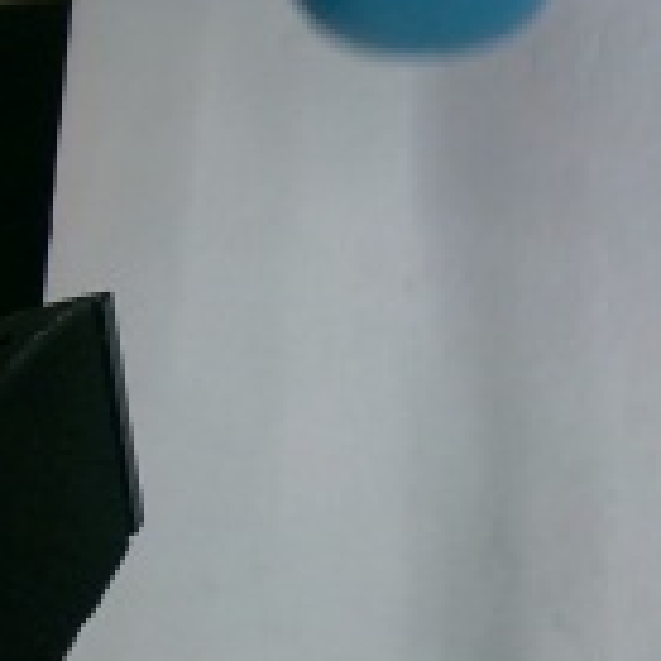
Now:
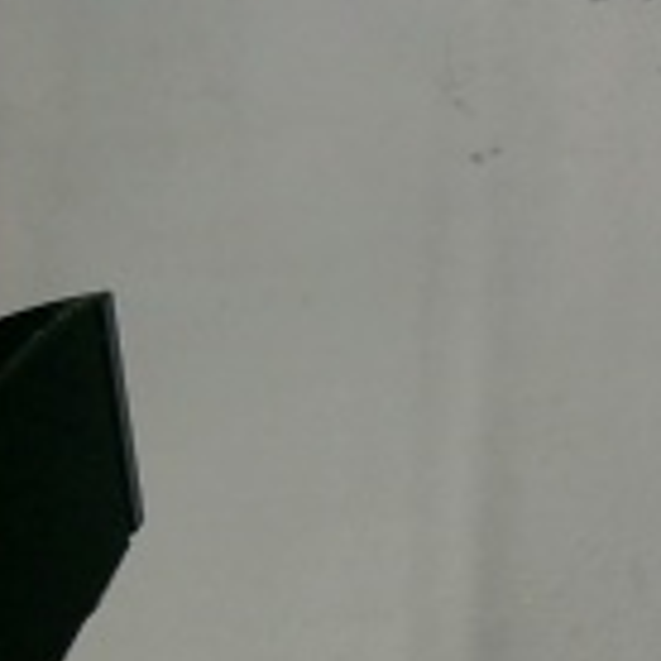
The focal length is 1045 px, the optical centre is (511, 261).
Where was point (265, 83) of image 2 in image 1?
[336, 611]
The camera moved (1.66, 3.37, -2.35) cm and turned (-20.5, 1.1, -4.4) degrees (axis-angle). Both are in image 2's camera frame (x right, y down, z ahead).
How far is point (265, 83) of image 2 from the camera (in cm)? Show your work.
In image 1: (336, 611)
Lens distortion: small
Corrected for the turn = (336, 611) rotated by (20.5, -1.1, 4.4) degrees = (313, 211)
Shift in y = 211 - 83 = 128 px
Pixels from centre = 211 - 261 = -50 px
Depth = (focal length * move down - pixels from centre * move ahead) / shift = (1045 * 3.37 - (-50) * (-2.35)) / 128 = (3521.65 - 117.5) / 128 = 3404.15 / 128 = 26.6 cm
